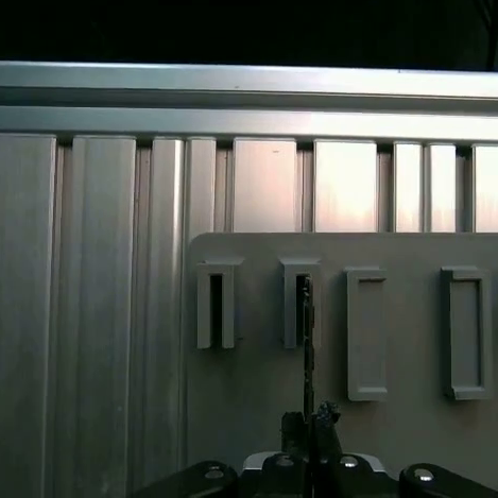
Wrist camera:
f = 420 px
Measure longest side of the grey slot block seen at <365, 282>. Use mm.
59 mm
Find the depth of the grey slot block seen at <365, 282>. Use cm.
19.1 cm
